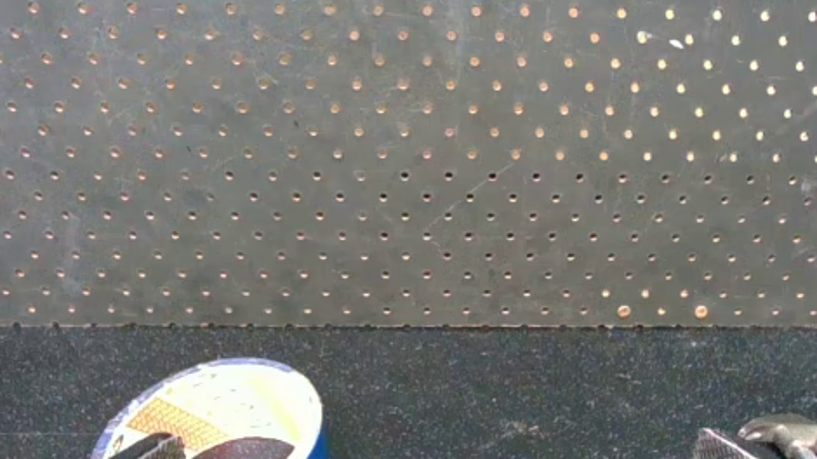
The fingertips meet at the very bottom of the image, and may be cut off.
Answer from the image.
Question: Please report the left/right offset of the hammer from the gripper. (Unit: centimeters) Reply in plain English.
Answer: Maybe 16.5 cm to the right.

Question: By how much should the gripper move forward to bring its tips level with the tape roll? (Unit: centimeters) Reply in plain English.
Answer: The tape roll is 14.1 cm ahead.

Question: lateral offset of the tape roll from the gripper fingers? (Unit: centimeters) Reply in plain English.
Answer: 10.2 cm to the left, approximately.

